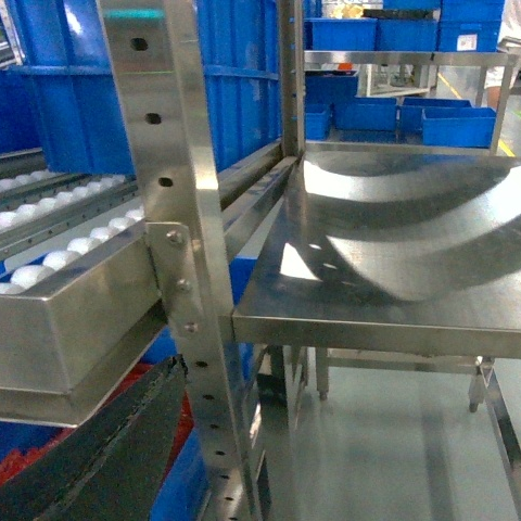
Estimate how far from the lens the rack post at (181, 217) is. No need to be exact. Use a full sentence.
Along the camera's viewing axis, the rack post at (181, 217) is 36 centimeters out.

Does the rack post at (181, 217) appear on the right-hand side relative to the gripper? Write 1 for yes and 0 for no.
0

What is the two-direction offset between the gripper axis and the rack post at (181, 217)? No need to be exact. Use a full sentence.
The sideways and vertical offset from the gripper's axis to the rack post at (181, 217) is 12 centimeters left and 7 centimeters down.

